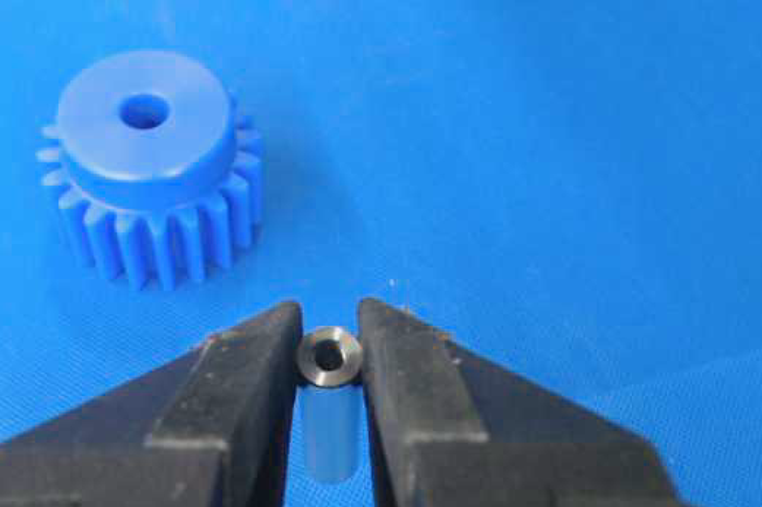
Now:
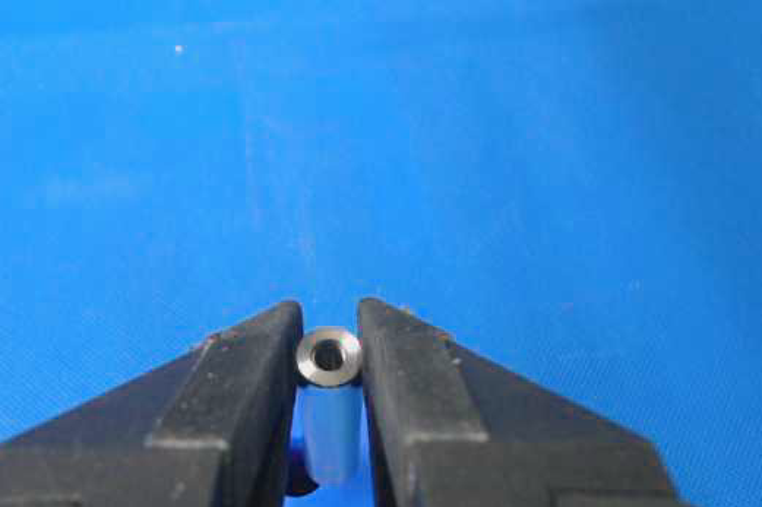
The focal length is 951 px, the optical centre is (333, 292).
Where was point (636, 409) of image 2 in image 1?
[440, 113]
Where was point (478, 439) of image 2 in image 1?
on the gripper
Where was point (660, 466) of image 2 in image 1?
on the gripper
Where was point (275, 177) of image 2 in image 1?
out of view
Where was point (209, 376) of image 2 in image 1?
on the gripper
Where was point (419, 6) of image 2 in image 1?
out of view
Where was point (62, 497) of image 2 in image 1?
on the gripper
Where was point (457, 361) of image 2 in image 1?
on the gripper
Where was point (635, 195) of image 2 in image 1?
out of view
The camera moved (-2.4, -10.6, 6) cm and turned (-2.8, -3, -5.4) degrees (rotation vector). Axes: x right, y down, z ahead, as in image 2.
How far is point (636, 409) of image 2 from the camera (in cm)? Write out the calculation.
In image 1: (440, 113)
Lens distortion: small
Without the rotation = (440, 113) rotated by (2.8, 3, 5.4) degrees = (511, 76)
Parallax in y = 76 - 409 = -333 px
Pixels from centre = 76 - 292 = -216 px
Depth = (focal length * move down - pixels from centre * move ahead) / parallax = (951 * (-10.6) - (-216) * 6) / (-333) = (-10080.6 - (-1296)) / (-333) = -8784.6 / (-333) = 26.4 cm
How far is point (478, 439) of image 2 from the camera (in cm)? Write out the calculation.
In image 1: it moves with the camera, so can't triangulate
Estimated depth: about 9.6 cm
